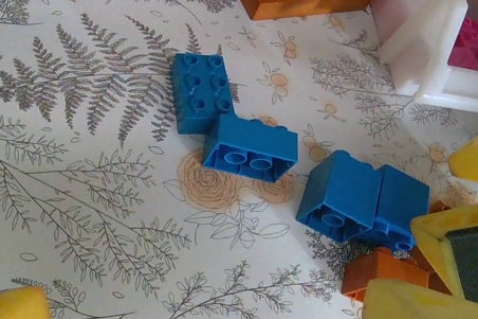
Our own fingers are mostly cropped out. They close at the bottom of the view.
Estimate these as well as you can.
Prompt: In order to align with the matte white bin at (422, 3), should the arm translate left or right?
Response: Right.

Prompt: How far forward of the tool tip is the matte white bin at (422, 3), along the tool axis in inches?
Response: 9.8 inches.

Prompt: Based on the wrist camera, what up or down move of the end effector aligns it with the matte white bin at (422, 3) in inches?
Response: 1.6 inches up.

